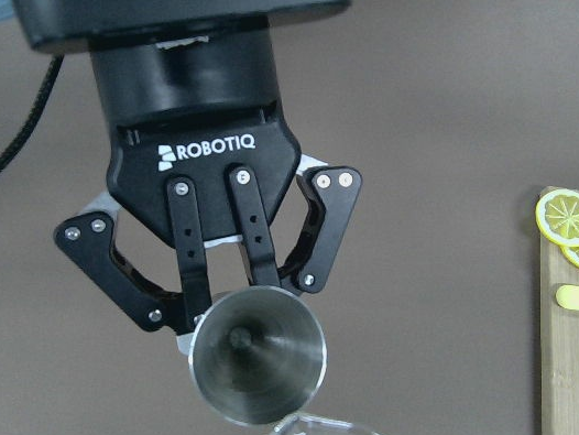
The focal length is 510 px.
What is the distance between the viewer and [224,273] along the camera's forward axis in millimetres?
482

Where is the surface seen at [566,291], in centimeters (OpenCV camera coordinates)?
(25.2, 6.7, 46.9)

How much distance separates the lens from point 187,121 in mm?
184

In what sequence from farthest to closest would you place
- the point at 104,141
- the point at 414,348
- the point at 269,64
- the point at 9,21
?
1. the point at 9,21
2. the point at 104,141
3. the point at 414,348
4. the point at 269,64

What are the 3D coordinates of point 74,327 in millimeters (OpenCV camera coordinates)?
(-196, 100, 458)

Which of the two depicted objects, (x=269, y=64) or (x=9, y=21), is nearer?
(x=269, y=64)

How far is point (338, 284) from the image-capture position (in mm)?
484

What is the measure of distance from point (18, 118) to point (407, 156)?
1.326ft

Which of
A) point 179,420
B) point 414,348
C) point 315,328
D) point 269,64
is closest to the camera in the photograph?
point 315,328

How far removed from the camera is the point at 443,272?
0.49m

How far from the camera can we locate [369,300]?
0.48m

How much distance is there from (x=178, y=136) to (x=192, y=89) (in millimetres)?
26

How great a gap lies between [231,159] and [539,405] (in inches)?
16.05

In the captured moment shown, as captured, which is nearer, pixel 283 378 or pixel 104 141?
pixel 283 378

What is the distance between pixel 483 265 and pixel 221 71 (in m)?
0.40

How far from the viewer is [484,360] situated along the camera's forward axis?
0.47m

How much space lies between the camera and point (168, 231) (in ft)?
0.64

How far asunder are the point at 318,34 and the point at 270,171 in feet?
1.37

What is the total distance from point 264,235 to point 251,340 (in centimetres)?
4.6

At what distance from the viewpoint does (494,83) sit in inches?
22.25

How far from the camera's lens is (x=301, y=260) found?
8.45 inches

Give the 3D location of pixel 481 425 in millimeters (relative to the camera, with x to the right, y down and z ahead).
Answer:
(170, 184, 451)
